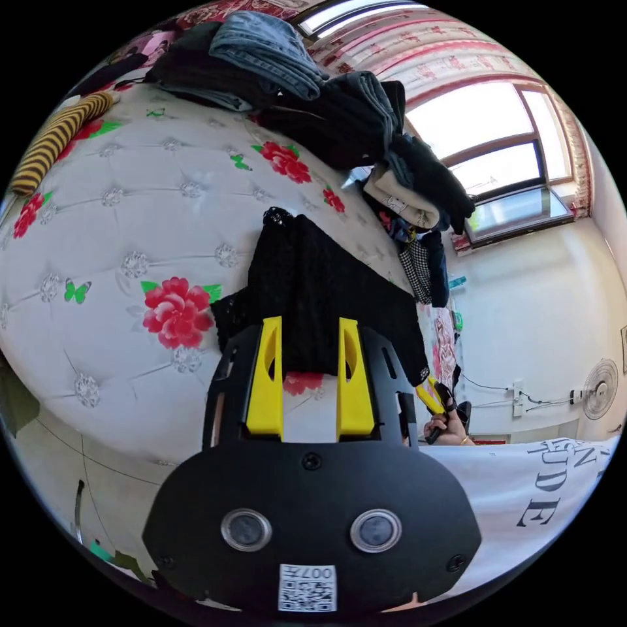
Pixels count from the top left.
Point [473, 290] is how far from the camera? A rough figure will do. Roughly 1.52 m from the viewpoint.
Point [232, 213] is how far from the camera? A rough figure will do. Roughly 0.23 m from the viewpoint.
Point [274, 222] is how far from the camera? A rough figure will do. Roughly 0.25 m from the viewpoint.
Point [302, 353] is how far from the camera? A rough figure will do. Roughly 0.24 m from the viewpoint.
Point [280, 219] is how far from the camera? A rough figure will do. Roughly 0.25 m from the viewpoint.
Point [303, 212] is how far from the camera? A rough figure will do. Roughly 0.33 m from the viewpoint.
